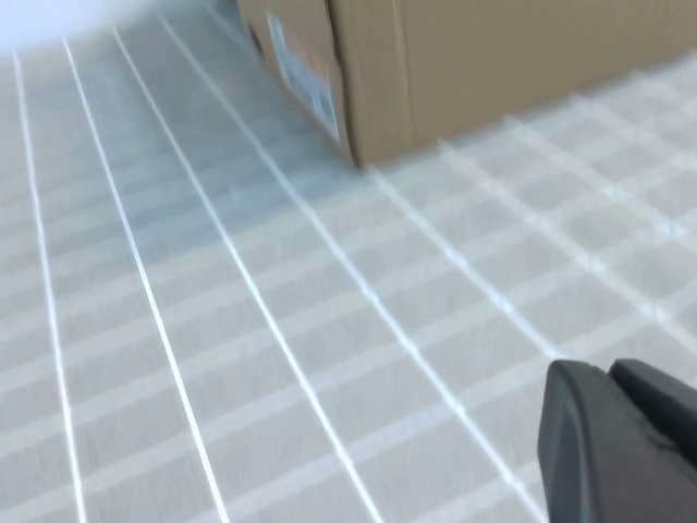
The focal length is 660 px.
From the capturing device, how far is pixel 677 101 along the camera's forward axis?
1.329 ft

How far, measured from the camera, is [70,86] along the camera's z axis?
1.867 feet

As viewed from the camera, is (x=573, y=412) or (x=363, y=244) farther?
(x=363, y=244)

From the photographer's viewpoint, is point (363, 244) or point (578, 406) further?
point (363, 244)

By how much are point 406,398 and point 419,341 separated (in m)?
0.031

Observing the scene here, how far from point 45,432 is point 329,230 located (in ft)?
0.555

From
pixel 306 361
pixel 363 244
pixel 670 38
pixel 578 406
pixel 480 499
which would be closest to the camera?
pixel 578 406

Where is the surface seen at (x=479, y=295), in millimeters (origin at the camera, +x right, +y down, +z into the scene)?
(63, 9, 307)

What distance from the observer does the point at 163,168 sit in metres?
0.441

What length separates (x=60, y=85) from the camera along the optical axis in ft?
1.878

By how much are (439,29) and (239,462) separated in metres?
0.251

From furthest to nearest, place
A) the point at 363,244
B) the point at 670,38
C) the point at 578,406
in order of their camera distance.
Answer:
the point at 670,38 → the point at 363,244 → the point at 578,406

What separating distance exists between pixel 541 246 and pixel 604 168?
0.076m

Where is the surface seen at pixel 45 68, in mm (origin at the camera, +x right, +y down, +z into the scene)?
(-273, -190, 609)

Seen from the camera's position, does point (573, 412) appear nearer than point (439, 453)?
Yes

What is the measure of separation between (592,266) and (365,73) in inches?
6.22

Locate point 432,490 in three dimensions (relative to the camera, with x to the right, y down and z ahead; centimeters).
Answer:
(3.1, 7.7, 23.7)

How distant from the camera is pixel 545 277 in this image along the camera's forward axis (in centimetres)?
30.9

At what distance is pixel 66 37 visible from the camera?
66.0 cm

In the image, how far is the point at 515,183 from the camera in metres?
0.368

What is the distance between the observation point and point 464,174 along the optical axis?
1.253ft

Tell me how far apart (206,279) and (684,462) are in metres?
0.298

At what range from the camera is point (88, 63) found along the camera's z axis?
601 millimetres
